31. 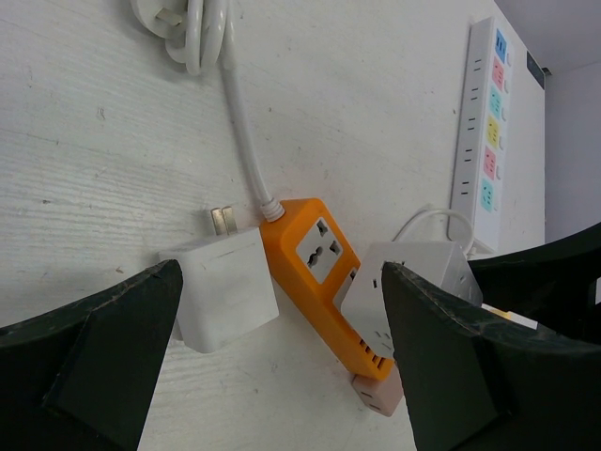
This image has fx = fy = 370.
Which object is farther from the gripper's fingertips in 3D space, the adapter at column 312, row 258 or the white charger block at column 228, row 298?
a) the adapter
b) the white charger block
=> a
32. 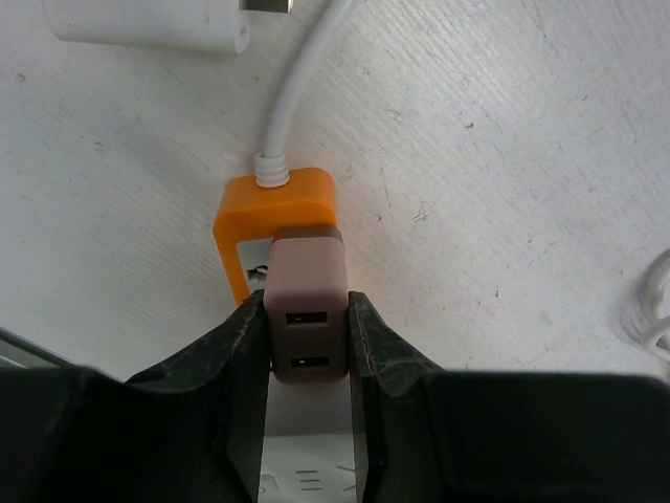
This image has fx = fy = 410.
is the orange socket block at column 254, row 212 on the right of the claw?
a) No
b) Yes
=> a
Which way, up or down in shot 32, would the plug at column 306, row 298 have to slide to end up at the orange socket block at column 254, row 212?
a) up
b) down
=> a
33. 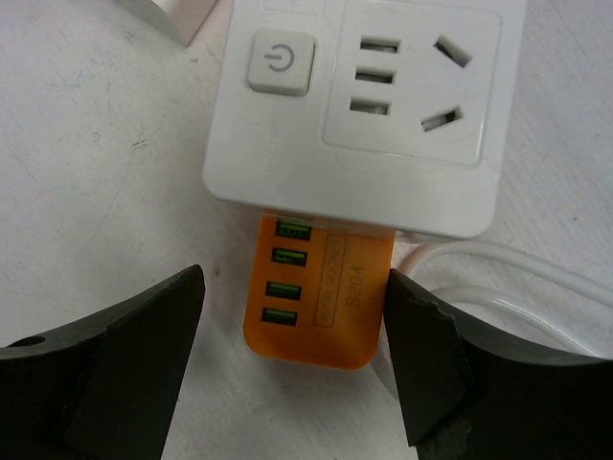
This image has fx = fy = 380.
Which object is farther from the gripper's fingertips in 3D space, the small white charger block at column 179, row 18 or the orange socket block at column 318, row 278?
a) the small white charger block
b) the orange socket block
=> a
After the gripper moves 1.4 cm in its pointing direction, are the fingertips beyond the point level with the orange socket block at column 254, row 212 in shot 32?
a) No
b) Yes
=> a
